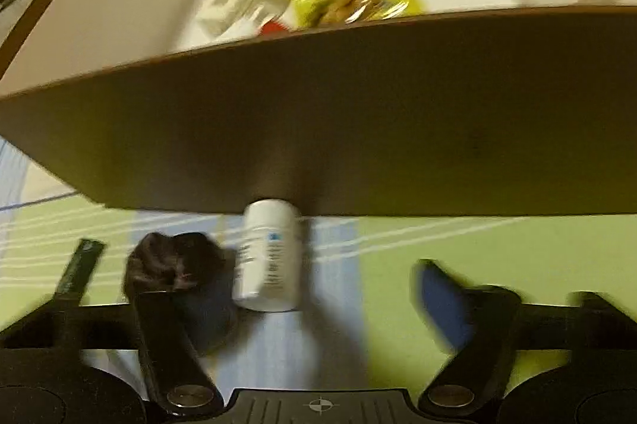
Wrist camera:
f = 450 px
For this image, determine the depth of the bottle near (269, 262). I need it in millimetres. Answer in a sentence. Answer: The bottle near (269, 262) appears at a camera distance of 187 millimetres.
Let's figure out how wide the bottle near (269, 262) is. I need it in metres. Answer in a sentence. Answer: The width of the bottle near (269, 262) is 0.030 metres.
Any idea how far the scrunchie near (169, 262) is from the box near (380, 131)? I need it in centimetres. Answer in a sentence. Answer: Measured in 3D, the distance from the scrunchie near (169, 262) to the box near (380, 131) is 11.7 centimetres.
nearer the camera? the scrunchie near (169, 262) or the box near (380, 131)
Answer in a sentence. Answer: When the scrunchie near (169, 262) and the box near (380, 131) are compared by distance to the camera, the closer is the box.
